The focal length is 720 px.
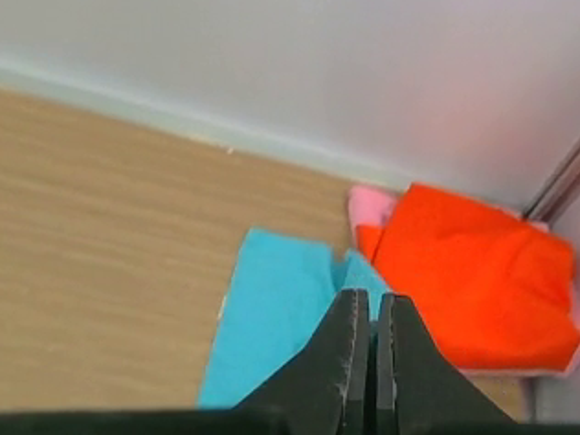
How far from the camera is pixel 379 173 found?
0.837 m

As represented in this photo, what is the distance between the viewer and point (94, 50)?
76.8cm

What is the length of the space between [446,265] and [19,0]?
48.6 cm

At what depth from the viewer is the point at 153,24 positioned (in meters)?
0.728

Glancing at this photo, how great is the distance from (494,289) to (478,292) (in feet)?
0.056

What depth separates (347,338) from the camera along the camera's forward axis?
0.362 ft

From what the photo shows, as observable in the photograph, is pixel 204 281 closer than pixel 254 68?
Yes

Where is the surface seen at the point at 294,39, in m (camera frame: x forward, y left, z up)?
(0.714, -0.006, 0.175)

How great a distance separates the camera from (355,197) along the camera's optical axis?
2.525 feet

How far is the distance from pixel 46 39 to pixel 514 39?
0.470m

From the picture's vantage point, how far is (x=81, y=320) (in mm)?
652

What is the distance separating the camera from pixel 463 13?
655 millimetres

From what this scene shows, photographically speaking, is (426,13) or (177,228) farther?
(177,228)

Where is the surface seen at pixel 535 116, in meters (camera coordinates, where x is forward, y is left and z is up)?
(0.739, -0.261, 0.108)

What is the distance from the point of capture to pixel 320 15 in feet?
2.246

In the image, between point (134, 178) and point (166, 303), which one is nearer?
point (166, 303)

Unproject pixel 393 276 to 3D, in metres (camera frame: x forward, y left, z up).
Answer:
(0.682, -0.100, -0.056)

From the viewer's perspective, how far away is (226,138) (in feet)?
2.683

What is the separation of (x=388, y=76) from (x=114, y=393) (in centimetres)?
39.6

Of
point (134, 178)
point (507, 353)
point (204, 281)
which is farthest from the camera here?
point (134, 178)

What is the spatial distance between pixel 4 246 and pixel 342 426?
65.4 centimetres

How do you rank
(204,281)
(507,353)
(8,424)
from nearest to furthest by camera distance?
(8,424) < (507,353) < (204,281)

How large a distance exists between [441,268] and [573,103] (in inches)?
9.01
